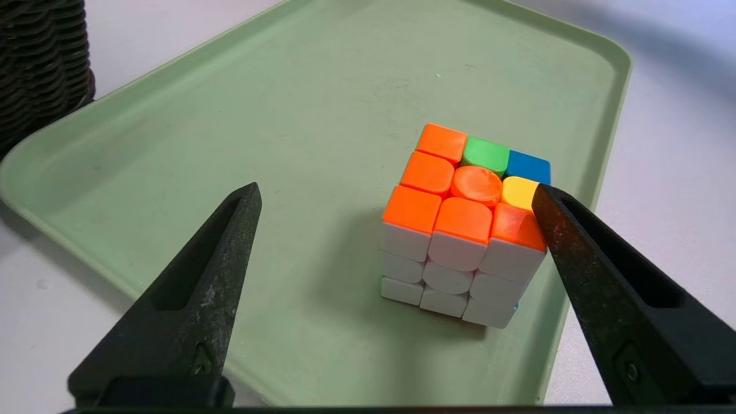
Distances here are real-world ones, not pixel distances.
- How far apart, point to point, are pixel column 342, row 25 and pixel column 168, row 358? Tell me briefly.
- Roughly 30.4 cm in a straight line.
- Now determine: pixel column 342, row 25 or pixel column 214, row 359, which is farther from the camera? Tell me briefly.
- That's pixel column 342, row 25.
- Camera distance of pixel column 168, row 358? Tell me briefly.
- Depth: 6.3 cm.
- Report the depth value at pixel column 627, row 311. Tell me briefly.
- 7.5 cm, roughly.
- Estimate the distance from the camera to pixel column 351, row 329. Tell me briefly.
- Around 16.2 cm.
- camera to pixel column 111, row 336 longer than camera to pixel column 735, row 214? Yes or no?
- no
